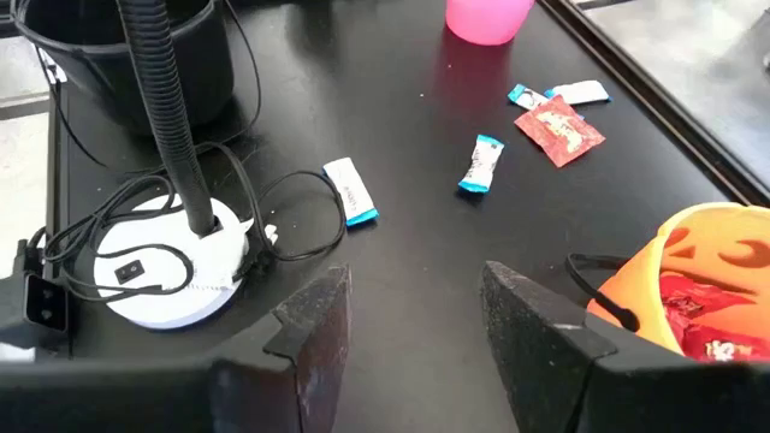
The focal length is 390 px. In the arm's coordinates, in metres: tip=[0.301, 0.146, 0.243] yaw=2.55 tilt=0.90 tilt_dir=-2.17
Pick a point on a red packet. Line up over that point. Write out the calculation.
Red packet: pixel (558, 126)
Going straight down, the gripper lands at: (391, 389)
Gap right in the picture ≈ 0.210 m
Gap up in the picture ≈ 0.303 m
Picture right, in the arm's axes = (cos(yaw), sin(yaw)) = (cos(2.55), sin(2.55)) = (-0.830, 0.558)
Picture up, in the arm's axes = (-sin(yaw), cos(yaw)) = (-0.558, -0.830)
Move = gap right * picture right + gap up * picture up = 0.210 * (-0.830, 0.558) + 0.303 * (-0.558, -0.830) = (-0.343, -0.134) m
New position = tip + move = (0.301, 0.146) + (-0.343, -0.134) = (-0.042, 0.012) m
Length of the move = sqrt((-0.343)^2 + (-0.134)^2) = 0.368 m
Lined up before the move (within 0.02 m)? 0.368 >= 0.02, so no
